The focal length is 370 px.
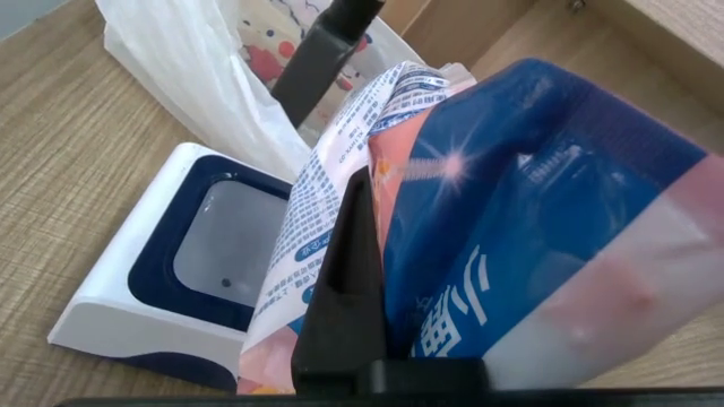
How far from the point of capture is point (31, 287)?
0.458 ft

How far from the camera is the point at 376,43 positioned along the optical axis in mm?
315

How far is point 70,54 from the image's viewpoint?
208mm

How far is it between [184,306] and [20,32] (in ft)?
0.591

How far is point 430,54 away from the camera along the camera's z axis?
2.133 ft

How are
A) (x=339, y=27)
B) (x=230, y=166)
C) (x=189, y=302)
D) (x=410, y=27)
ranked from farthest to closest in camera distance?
(x=410, y=27), (x=339, y=27), (x=230, y=166), (x=189, y=302)

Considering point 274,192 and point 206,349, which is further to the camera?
point 274,192

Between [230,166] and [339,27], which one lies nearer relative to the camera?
[230,166]

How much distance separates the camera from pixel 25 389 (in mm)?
123

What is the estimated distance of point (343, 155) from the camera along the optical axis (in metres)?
0.137

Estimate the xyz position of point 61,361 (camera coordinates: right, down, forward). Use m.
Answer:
(-0.110, 0.058, 0.133)

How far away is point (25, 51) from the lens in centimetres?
19.2

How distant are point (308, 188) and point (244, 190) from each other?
64 millimetres

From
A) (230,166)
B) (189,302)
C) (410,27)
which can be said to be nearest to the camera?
(189,302)

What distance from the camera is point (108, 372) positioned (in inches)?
5.60

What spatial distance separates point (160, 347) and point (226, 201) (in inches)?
2.84

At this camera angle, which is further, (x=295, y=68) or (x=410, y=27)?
(x=410, y=27)

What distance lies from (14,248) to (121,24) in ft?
0.529

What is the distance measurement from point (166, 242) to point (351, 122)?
9.5 centimetres

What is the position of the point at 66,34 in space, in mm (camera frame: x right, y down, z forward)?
(-174, -98, 213)

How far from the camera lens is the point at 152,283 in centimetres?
14.7

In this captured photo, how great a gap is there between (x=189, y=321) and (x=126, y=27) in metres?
0.198

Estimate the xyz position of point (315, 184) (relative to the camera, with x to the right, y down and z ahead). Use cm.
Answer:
(-1.9, -0.7, 14.7)
